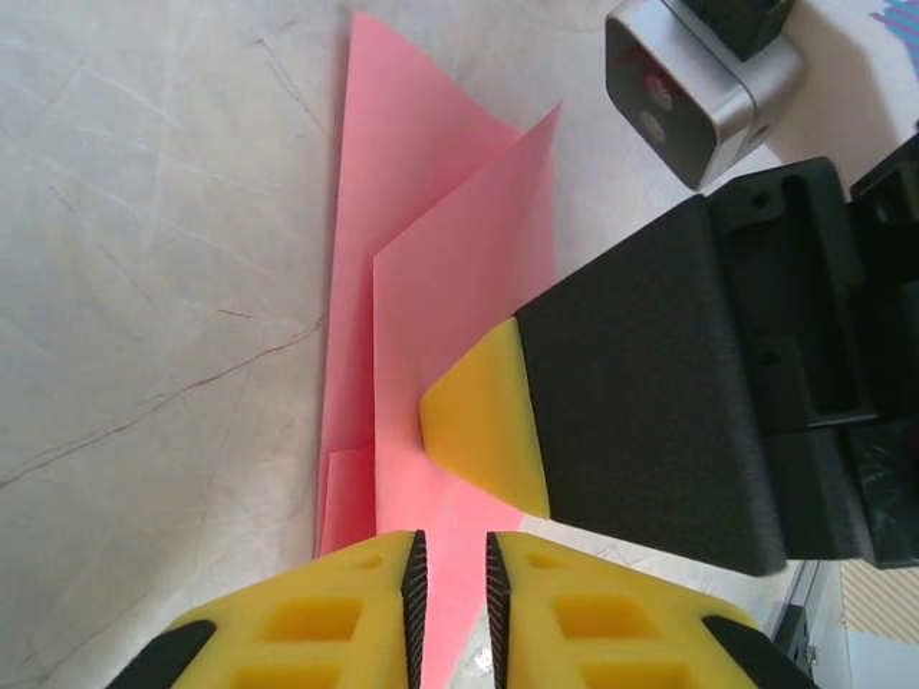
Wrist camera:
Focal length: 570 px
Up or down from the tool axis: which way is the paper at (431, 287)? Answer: Up.
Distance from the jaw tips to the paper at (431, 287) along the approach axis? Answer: 71 millimetres.
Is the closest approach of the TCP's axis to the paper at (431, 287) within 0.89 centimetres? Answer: No.
